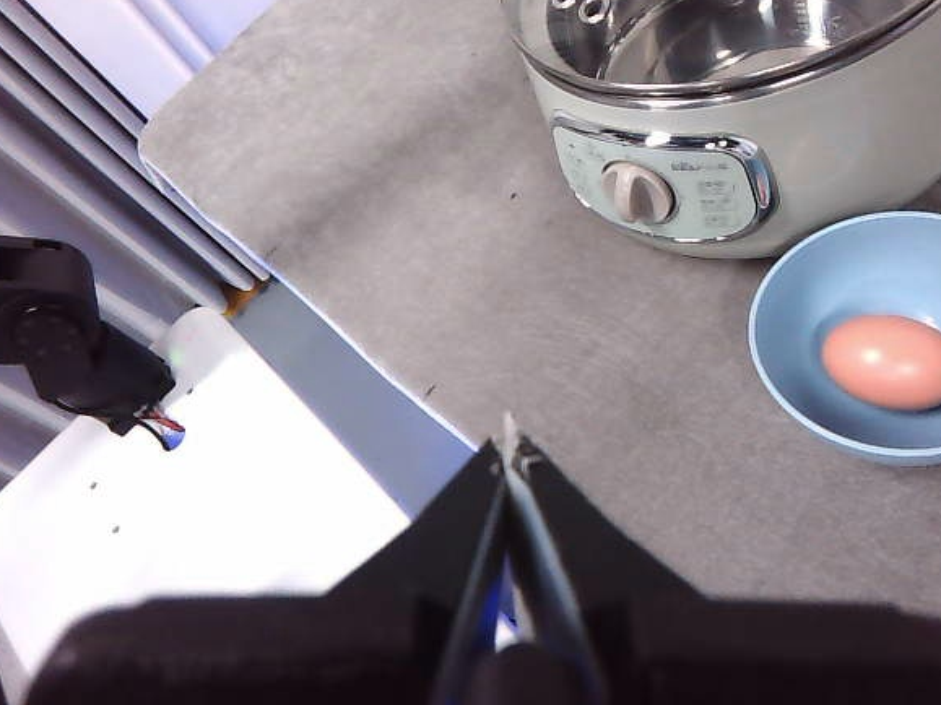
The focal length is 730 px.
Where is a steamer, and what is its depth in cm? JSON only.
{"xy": [741, 169], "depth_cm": 32.9}
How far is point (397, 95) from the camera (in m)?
0.63
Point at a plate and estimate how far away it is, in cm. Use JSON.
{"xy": [789, 332], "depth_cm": 35.7}
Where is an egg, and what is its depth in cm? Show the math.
Position in the image: (894, 363)
Edge pixels: (882, 407), (905, 317)
Apparent span = sqrt((905 - 882)^2 + (407 - 317)^2) = 93 px
True span ≈ 4.2 cm
Depth = focal length * true span / apparent span = 730 * 4.2 / 93 = 33.0 cm
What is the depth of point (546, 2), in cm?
40.5
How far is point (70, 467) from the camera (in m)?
0.54
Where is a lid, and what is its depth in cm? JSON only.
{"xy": [741, 7], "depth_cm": 45.8}
